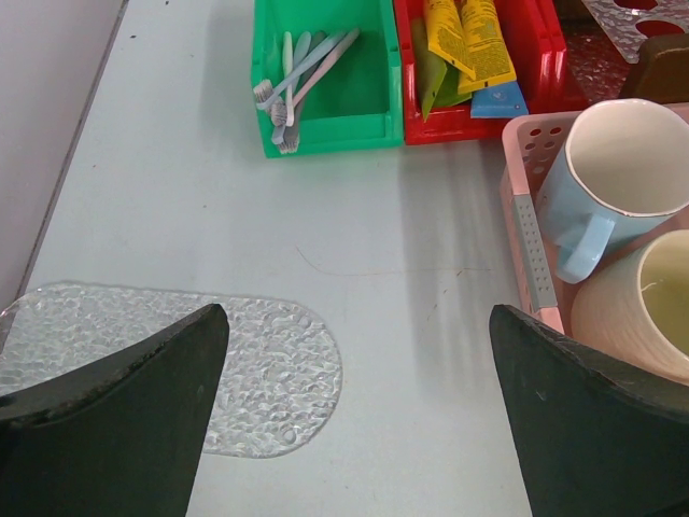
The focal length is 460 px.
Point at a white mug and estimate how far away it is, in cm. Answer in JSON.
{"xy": [683, 309], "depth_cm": 34.4}
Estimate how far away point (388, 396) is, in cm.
34.1
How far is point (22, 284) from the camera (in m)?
0.398
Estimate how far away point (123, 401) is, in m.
0.086
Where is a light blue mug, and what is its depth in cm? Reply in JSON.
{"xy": [629, 167], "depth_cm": 31.3}
